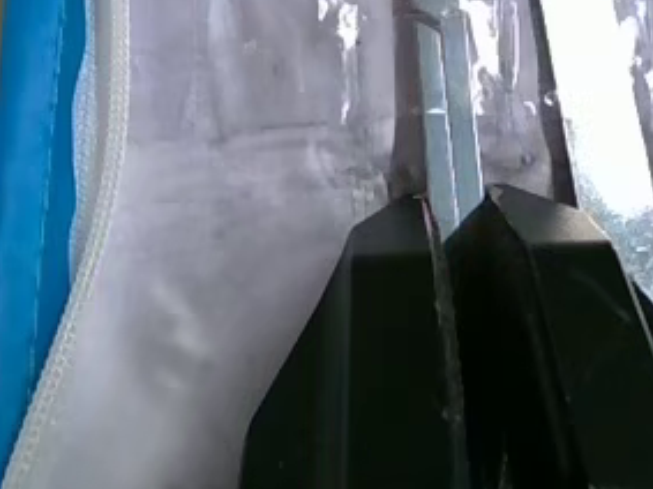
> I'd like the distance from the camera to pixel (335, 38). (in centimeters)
About 11.2 cm
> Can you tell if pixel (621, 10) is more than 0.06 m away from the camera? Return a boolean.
True
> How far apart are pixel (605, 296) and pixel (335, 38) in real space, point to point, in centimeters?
About 5.6 cm
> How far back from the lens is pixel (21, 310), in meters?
About 0.106 m
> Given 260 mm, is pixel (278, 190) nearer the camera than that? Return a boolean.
True
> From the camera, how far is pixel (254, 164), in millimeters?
About 108 mm
